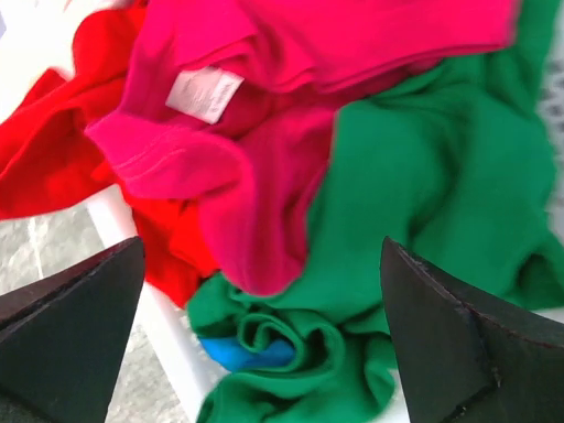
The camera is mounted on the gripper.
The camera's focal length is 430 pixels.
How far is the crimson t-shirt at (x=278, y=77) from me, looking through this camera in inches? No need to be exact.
8
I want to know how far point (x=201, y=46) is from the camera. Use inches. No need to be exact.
7
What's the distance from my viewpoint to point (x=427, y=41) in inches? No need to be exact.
8
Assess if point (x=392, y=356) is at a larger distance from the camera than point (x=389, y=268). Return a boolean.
True
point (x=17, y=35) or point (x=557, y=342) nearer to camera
point (x=557, y=342)
